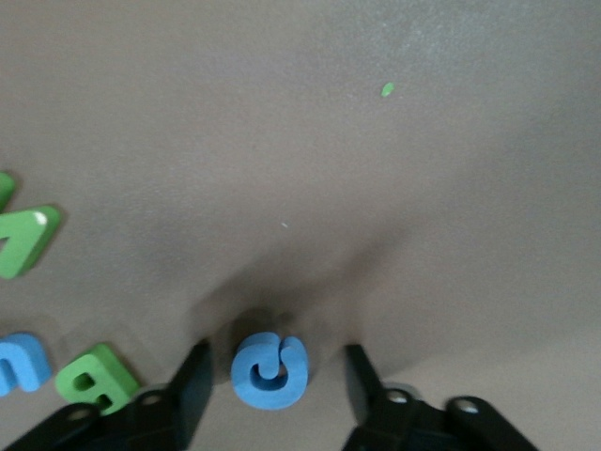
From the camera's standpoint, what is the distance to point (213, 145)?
131mm

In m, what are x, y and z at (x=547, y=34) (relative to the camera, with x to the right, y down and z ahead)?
(0.081, -0.063, 0.119)

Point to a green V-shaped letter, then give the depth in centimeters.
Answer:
[23,240], 13.4 centimeters

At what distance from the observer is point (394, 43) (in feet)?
0.397

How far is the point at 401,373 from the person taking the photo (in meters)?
0.151

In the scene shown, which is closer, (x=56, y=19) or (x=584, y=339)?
(x=56, y=19)

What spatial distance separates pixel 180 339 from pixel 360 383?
7.6cm

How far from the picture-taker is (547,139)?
0.126m

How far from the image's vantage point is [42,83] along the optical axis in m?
0.128

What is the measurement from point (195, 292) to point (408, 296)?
0.084 metres

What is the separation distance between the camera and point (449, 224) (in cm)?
13.5

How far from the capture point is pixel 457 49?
121 mm

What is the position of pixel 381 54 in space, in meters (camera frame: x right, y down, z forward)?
(0.027, -0.058, 0.122)

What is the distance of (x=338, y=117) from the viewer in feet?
0.418

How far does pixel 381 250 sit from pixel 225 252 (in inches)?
2.36

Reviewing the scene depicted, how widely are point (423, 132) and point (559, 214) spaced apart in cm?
5.9

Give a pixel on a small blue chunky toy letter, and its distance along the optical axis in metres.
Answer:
[269,371], 0.143 metres

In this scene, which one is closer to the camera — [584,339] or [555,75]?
[555,75]
